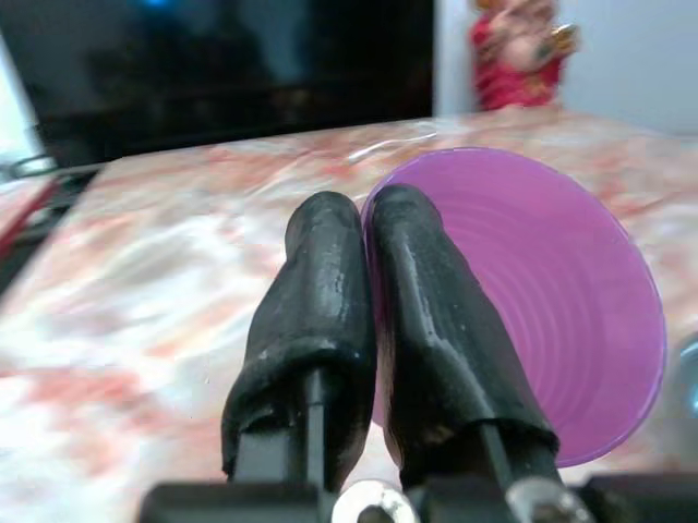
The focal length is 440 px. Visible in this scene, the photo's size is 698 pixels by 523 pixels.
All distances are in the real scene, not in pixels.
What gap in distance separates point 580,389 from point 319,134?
82.4 centimetres

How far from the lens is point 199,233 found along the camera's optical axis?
48.3 centimetres

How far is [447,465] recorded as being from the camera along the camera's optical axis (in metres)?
0.07

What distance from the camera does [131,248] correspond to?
1.504 ft

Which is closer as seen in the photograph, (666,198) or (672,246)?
(672,246)

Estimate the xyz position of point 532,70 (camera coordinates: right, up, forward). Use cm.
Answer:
(50.8, 51.8, 120.7)

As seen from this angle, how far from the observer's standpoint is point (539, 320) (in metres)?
0.13

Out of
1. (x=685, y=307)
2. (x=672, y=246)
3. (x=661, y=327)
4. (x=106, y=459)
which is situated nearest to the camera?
(x=661, y=327)

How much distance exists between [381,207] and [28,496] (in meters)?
0.24

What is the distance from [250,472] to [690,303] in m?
0.39

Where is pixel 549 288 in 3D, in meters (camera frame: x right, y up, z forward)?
(0.057, -0.009, 0.126)

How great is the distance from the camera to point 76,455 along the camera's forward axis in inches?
9.29

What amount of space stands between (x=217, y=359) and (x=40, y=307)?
18.8cm

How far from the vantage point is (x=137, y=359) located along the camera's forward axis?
303mm

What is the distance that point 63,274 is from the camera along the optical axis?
0.42 meters

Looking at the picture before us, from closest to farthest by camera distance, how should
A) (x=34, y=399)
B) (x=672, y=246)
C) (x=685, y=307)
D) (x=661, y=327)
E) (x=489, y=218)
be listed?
(x=661, y=327), (x=489, y=218), (x=34, y=399), (x=685, y=307), (x=672, y=246)

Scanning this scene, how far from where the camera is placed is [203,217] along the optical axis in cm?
52.3

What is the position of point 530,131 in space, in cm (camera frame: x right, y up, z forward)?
(35.5, 24.7, 85.6)

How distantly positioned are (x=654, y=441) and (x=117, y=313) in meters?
0.37

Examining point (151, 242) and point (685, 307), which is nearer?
point (685, 307)

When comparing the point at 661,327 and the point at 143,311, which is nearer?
the point at 661,327

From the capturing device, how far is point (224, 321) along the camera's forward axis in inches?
13.16

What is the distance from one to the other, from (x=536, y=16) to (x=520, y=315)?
1313 millimetres
